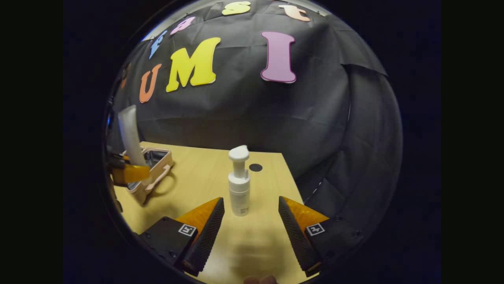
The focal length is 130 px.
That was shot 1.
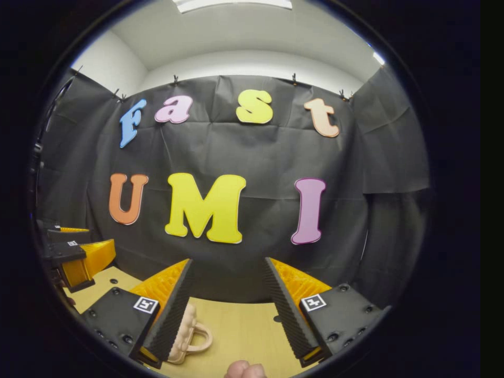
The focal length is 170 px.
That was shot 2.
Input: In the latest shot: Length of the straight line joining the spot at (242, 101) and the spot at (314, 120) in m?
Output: 0.393
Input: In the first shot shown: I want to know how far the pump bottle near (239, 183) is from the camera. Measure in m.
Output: 0.232
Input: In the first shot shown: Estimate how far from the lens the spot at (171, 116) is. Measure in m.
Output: 0.632
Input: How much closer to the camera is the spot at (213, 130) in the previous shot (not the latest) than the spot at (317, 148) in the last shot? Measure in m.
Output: 0.111
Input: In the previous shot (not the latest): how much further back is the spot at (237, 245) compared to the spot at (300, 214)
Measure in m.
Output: 0.131
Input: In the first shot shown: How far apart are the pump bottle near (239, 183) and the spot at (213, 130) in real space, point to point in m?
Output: 0.517
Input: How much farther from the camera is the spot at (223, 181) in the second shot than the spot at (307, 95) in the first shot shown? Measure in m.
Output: 0.184
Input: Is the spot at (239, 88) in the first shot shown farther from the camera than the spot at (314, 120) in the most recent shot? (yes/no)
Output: no
